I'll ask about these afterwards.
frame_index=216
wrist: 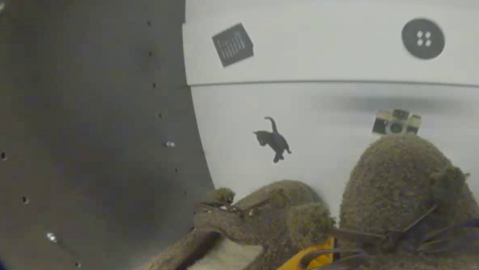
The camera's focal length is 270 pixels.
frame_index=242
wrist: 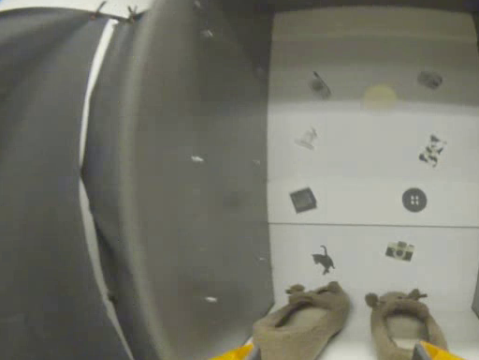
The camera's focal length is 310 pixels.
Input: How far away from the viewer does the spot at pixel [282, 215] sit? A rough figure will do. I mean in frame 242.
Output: approximately 51 centimeters
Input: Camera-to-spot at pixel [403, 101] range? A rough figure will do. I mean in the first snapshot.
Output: approximately 21 centimeters
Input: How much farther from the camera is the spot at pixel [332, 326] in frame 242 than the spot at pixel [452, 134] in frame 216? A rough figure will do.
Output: 14 centimeters
